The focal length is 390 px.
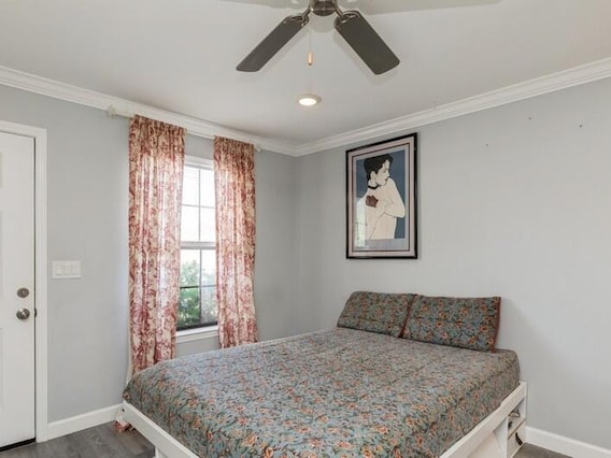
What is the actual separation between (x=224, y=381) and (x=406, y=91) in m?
2.39

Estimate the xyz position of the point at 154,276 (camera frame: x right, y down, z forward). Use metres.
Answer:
(-1.25, 0.39, 3.12)

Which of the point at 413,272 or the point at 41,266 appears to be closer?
the point at 41,266

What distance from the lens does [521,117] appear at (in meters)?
2.94

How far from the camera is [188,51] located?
2.30 m

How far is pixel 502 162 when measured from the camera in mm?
3006

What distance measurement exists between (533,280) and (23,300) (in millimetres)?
3596

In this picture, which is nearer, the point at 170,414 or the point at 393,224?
the point at 170,414

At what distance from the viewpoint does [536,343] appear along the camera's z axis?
2800 millimetres

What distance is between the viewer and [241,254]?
3.83 metres

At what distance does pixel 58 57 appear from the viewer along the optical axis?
2354mm

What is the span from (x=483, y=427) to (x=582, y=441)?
1.01 meters

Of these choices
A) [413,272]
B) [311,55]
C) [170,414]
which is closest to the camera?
[170,414]

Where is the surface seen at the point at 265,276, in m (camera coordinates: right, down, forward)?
(-0.44, 0.52, 4.13)

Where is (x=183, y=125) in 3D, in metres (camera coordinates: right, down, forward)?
(-1.11, -0.94, 3.44)

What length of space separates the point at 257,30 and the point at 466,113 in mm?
1926

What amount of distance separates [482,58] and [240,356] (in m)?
2.47

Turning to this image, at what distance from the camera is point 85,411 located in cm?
281

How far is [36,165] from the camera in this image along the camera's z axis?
105 inches

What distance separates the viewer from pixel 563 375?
2679 millimetres

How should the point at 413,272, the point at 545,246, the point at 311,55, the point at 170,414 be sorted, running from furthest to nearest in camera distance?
the point at 413,272 > the point at 545,246 > the point at 311,55 > the point at 170,414

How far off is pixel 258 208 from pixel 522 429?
2.93m
